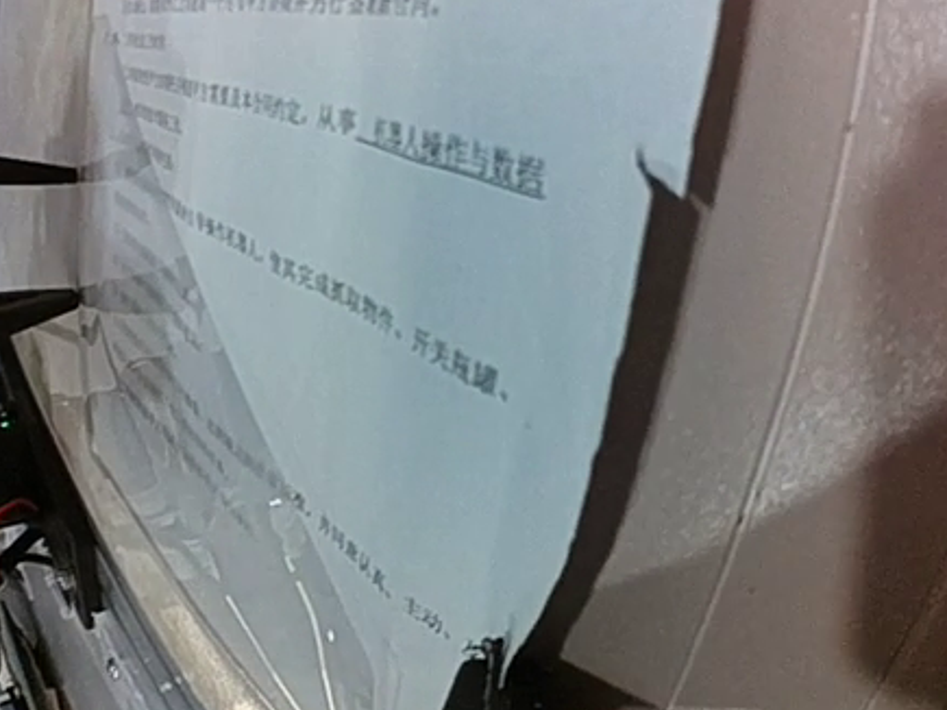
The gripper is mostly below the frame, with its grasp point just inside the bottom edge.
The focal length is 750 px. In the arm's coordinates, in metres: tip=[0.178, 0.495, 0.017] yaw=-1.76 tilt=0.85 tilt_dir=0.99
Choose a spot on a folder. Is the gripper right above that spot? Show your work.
Folder: pixel (257, 449)
Spot straight below the gripper: (510, 680)
Gap right in the image: about -0.068 m
Gap up in the image: about 0.019 m
Image right, in the arm's axes = (cos(yaw), sin(yaw)) = (cos(-1.76), sin(-1.76)) = (-0.188, -0.982)
Image up, in the arm's axes = (-sin(yaw), cos(yaw)) = (0.982, -0.188)
Move = gap right * image right + gap up * image up = -0.068 * (-0.188, -0.982) + 0.019 * (0.982, -0.188) = (0.031, 0.063) m
Goal = tip + move = (0.178, 0.495) + (0.031, 0.063) = (0.209, 0.558) m
Distance to move = sqrt(0.031^2 + 0.063^2) = 0.070 m
Lined up (within 0.02 m)? 0.070 >= 0.02, so no
